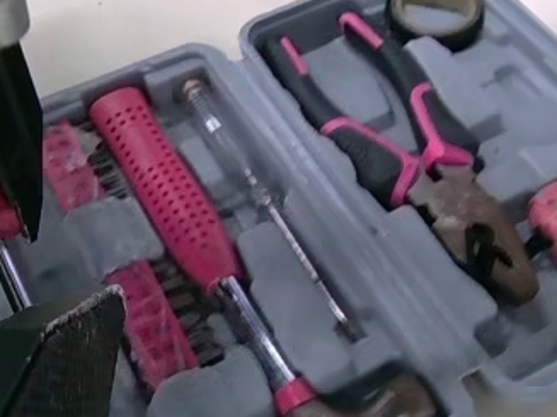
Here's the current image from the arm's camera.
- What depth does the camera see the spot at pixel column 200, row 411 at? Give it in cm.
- 20.3cm
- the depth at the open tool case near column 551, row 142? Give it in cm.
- 26.1cm
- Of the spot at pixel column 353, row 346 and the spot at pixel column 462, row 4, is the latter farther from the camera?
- Yes
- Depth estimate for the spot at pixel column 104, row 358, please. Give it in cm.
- 9.3cm
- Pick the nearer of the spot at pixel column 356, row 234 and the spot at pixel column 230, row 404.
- The spot at pixel column 230, row 404
